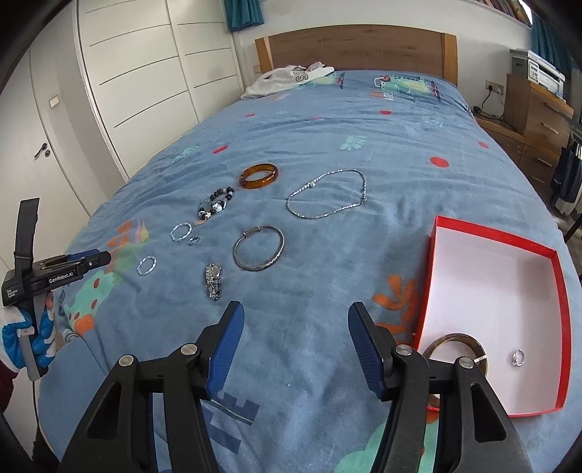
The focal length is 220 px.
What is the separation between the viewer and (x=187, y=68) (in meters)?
1.07

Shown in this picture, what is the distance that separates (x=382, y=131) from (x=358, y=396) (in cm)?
59.0

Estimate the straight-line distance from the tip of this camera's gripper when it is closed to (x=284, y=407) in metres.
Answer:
0.11

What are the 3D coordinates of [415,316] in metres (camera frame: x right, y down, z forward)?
(0.115, 0.066, 0.188)

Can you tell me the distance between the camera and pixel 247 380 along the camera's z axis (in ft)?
0.60

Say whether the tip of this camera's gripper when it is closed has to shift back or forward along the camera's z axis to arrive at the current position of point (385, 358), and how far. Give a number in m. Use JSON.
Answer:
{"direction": "back", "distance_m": 0.061}

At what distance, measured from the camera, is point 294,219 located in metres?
0.31

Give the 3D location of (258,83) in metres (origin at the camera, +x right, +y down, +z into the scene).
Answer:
(-0.263, -1.157, 1.249)

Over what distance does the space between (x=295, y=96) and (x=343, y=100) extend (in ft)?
0.97

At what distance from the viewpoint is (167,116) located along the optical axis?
3.611 ft

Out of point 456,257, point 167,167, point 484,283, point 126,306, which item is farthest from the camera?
point 167,167

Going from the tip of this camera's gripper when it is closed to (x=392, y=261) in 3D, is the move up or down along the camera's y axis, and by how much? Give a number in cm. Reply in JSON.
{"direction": "up", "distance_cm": 2.2}

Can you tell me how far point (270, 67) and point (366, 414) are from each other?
212.2 cm

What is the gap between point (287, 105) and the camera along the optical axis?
0.84 metres

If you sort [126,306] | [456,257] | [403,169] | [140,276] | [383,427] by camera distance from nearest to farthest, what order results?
[383,427]
[456,257]
[126,306]
[140,276]
[403,169]

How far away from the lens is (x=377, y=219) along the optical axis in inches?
11.15

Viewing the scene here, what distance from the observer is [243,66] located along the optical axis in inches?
60.36

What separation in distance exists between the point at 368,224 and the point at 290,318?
15.7 cm

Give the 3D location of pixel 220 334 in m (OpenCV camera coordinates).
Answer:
(-0.031, 0.035, 0.082)

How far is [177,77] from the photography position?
1035 millimetres

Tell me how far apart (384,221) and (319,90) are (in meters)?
1.11

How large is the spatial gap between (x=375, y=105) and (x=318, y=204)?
0.68 m

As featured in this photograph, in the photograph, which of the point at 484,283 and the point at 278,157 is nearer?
the point at 484,283

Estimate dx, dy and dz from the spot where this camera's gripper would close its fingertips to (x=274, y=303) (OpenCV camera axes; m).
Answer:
(-0.023, 0.022, 0.100)

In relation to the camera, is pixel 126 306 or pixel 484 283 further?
pixel 126 306

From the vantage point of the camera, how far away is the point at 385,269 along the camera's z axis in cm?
23.2

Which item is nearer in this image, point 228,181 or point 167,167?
point 228,181
